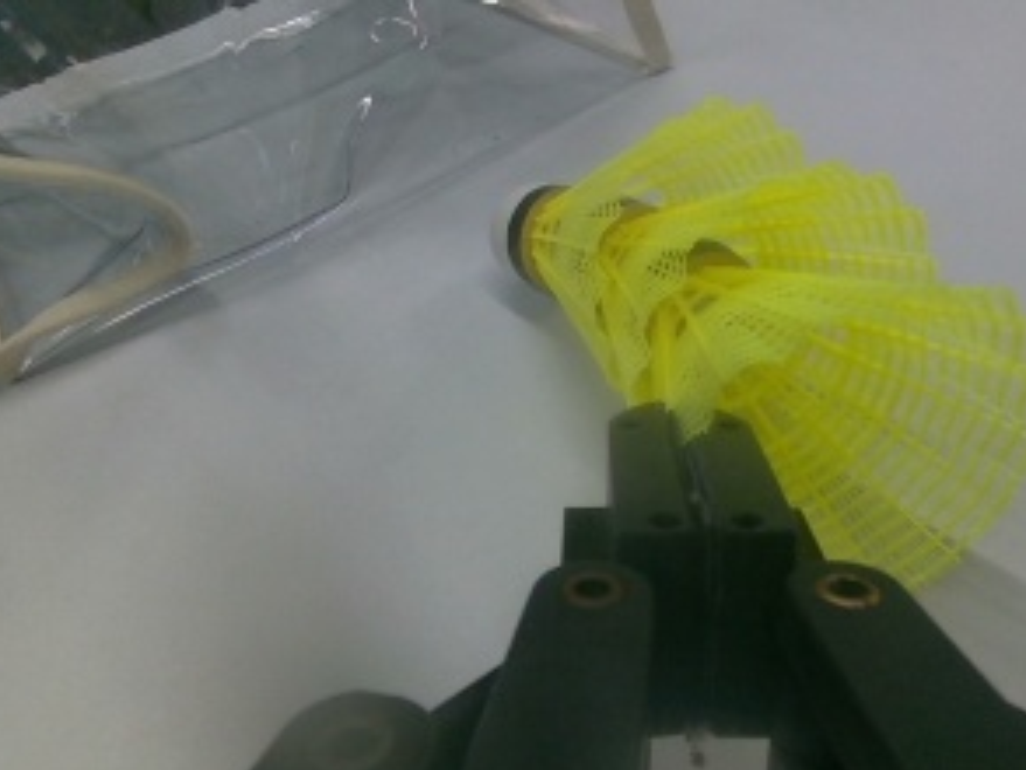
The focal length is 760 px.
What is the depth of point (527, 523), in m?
0.155
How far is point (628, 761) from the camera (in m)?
0.051
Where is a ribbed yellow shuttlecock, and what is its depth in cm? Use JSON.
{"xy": [733, 264], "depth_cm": 13.9}
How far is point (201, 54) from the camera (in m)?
0.379
